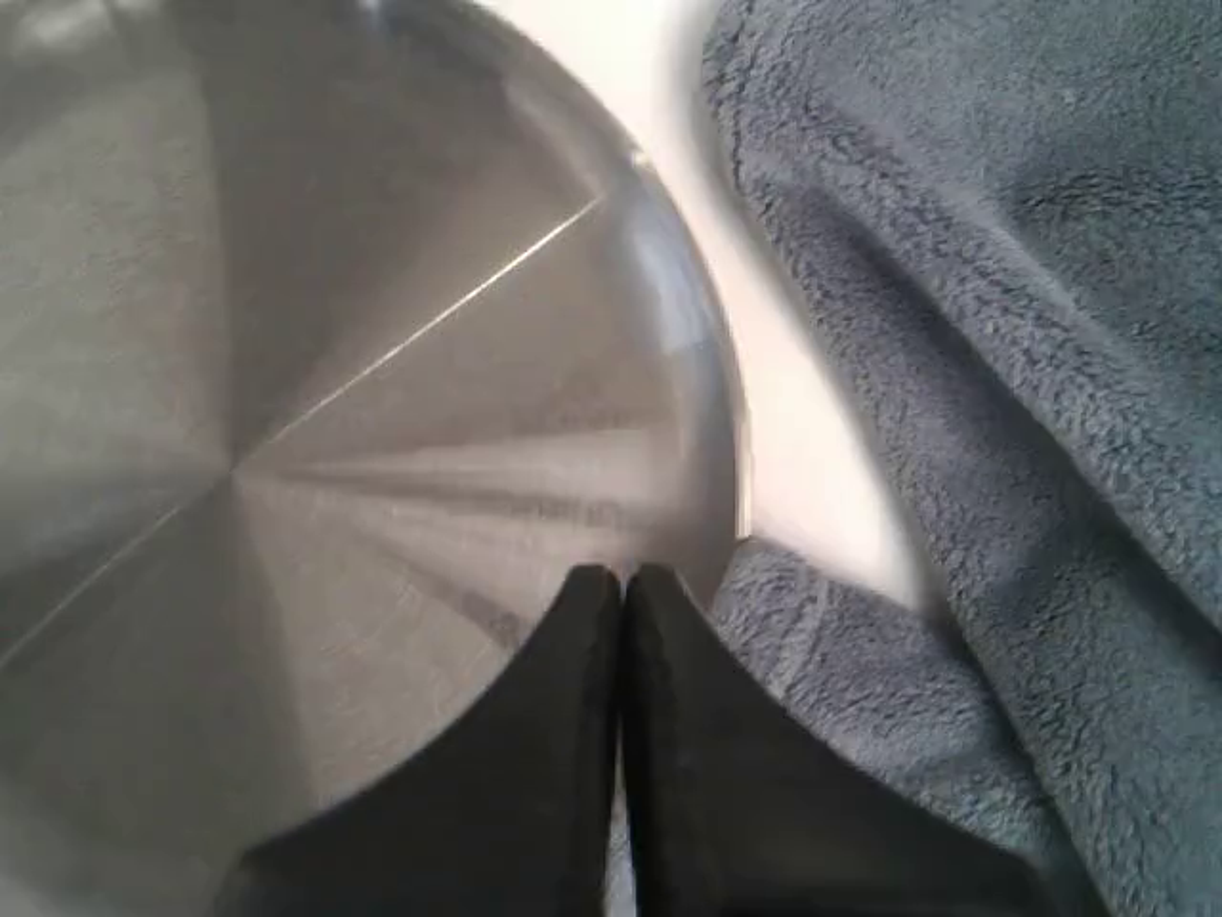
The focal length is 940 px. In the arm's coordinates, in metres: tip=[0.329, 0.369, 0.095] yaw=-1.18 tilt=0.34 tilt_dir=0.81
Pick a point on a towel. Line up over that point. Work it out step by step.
Towel: at (978, 180)
Going straight down, the gripper lands at: (668, 547)
Gap right in the picture ≈ 0.062 m
Gap up in the picture ≈ 0.080 m
Picture right, in the arm's axes = (cos(yaw), sin(yaw)) = (cos(-1.18), sin(-1.18)) = (0.381, -0.925)
Picture up, in the arm's axes = (-sin(yaw), cos(yaw)) = (0.925, 0.381)
Move = gap right * picture right + gap up * picture up = 0.062 * (0.381, -0.925) + 0.080 * (0.925, 0.381) = (0.098, -0.027) m
New position = tip + move = (0.329, 0.369) + (0.098, -0.027) = (0.427, 0.342) m
Length of the move = sqrt(0.098^2 + (-0.027)^2) = 0.102 m
Lined up before the move (within 0.02 m)? 0.102 >= 0.02, so no
